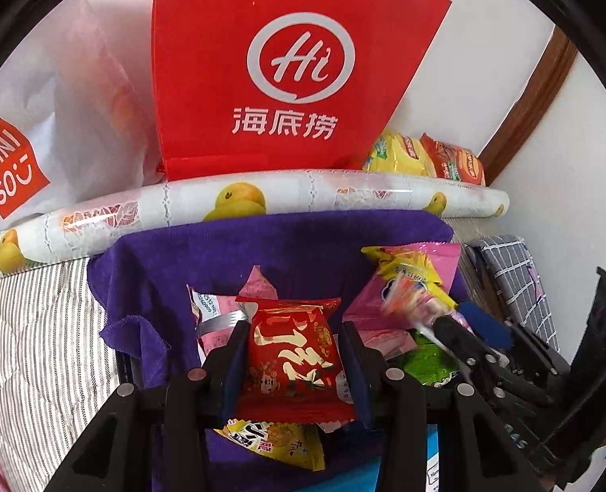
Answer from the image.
How far off is the glossy red snack packet located at (293,359) from whoever took this picture in cm? A rough figure will do. Spell it out.
Ten centimetres
How far is the surface at (263,79) from me, looking through this camera in cm? A rough figure will do. Spell it out.
Sixteen centimetres
How far back from the lens is the surface at (383,406) in cm? A rough figure will do. Spell it out.
Six centimetres
Is the surface at (375,246) set back farther from the camera than the surface at (257,287)? Return a boolean.
True
Of the surface at (397,232) and the surface at (225,182), which sits deeper in the scene?
The surface at (397,232)
Depth of the surface at (110,184) from the viewer in cm? A rough figure will do. Spell it out.
Seventeen centimetres
Distance from the glossy red snack packet located at (293,359) to the surface at (397,232) in cm? A rough figure will do. Spell it out.
Twenty-one centimetres
